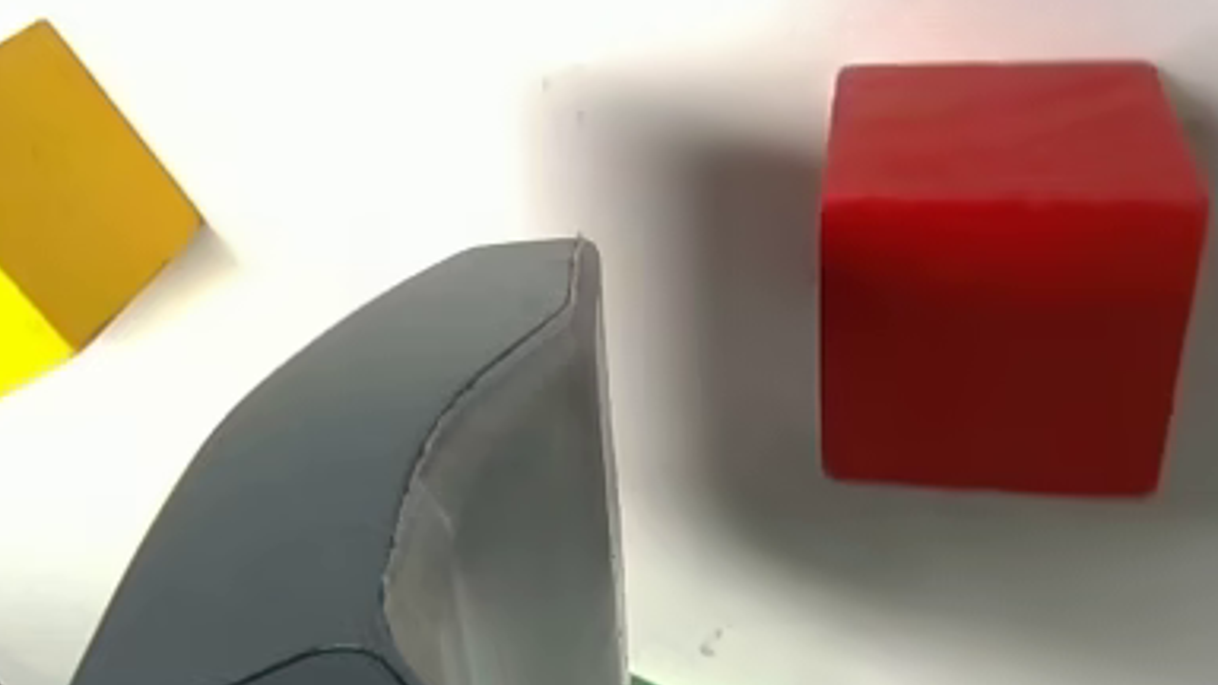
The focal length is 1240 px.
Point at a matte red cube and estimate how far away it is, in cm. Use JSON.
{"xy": [1013, 214], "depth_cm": 13.3}
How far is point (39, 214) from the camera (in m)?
0.179
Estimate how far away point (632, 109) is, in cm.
17.8
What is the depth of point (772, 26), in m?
0.166
